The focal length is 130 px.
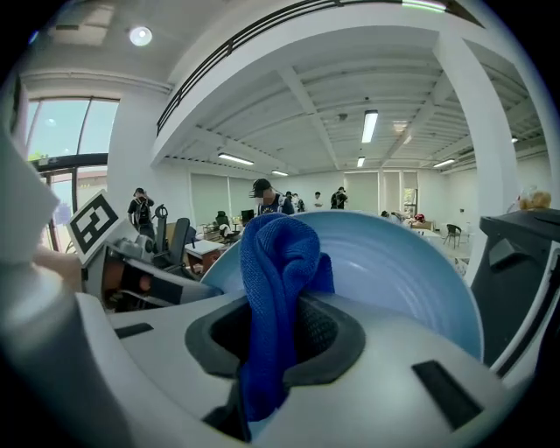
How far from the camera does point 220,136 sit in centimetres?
246.9

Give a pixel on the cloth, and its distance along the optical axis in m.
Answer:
(275, 288), 0.079 m

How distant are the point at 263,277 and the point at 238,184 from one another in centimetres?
541.6

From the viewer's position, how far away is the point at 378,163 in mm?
3867

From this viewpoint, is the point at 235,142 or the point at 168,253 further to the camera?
the point at 235,142

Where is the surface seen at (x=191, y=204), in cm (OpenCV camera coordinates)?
(-281.9, -57.2, 383.4)

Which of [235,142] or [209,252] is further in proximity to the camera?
[235,142]

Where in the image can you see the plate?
[395, 271]

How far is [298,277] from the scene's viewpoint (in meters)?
0.087

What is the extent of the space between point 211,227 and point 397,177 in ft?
22.835

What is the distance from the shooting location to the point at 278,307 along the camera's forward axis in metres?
0.077

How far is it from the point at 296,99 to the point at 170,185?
3.886 meters

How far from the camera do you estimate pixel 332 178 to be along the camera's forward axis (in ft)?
15.215

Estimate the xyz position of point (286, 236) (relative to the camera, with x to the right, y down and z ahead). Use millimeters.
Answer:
(6, 11, 96)

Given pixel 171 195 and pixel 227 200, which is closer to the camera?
pixel 171 195

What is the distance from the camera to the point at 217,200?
15.354ft

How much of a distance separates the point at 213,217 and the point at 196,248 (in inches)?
124.99

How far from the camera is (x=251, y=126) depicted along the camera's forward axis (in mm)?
2270

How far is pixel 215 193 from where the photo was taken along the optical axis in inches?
180.69
